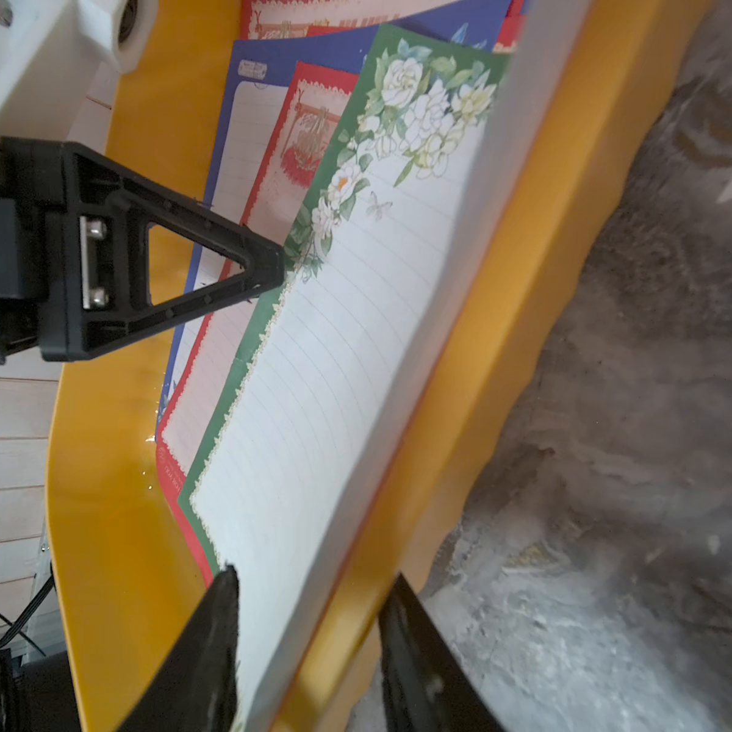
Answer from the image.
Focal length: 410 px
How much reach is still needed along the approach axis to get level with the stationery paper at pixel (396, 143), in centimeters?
The stationery paper at pixel (396, 143): 9.8 cm.

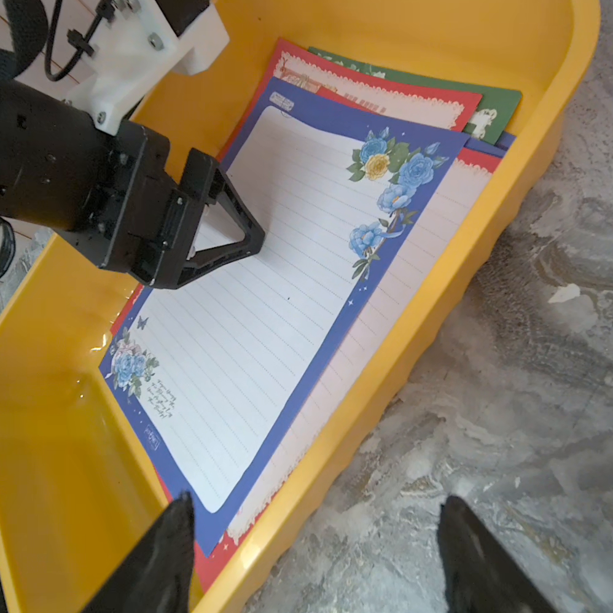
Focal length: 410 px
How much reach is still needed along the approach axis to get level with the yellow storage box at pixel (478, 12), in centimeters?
The yellow storage box at pixel (478, 12): 17.4 cm.

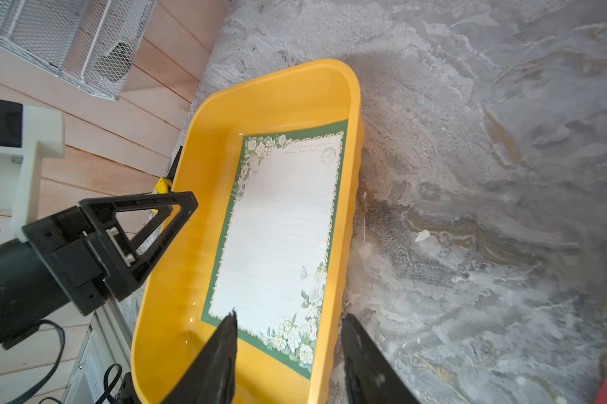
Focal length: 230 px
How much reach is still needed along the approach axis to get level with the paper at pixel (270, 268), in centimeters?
The paper at pixel (270, 268): 14.4 cm.

